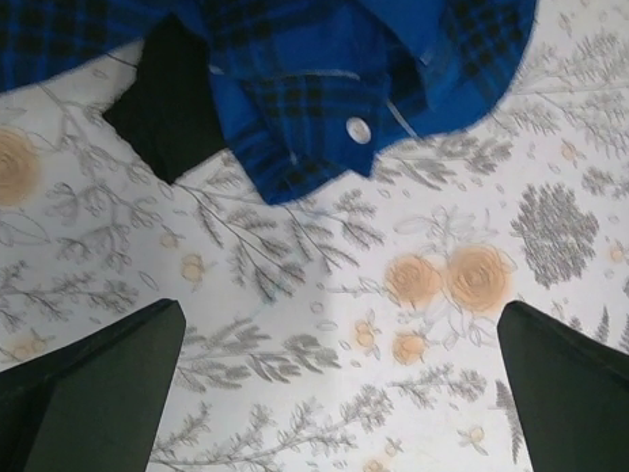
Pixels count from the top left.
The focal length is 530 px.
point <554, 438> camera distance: 11 centimeters
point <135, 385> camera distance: 12 centimeters
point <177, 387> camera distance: 28 centimeters
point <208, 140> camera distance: 28 centimeters
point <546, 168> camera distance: 32 centimeters
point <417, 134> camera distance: 29 centimeters
